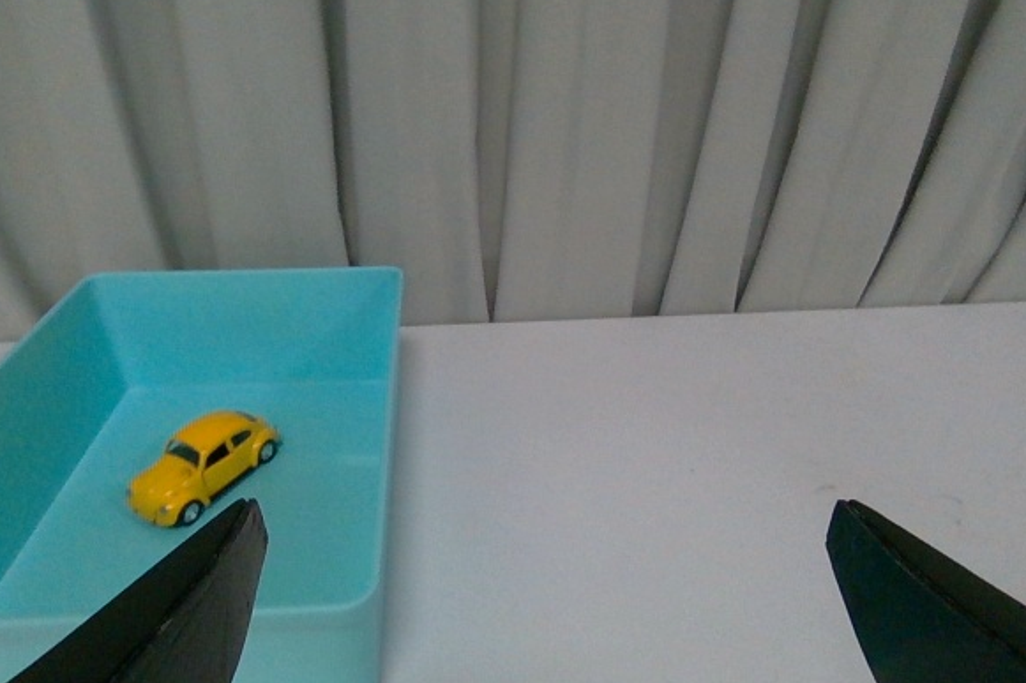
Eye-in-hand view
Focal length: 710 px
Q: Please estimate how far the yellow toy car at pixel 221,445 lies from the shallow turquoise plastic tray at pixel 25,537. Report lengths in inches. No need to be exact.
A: 5 in
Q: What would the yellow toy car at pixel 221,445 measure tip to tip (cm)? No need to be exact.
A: 9 cm
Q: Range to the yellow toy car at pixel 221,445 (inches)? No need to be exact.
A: 17 in
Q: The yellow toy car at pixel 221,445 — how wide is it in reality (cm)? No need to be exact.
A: 5 cm
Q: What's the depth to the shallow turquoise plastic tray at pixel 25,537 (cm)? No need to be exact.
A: 43 cm
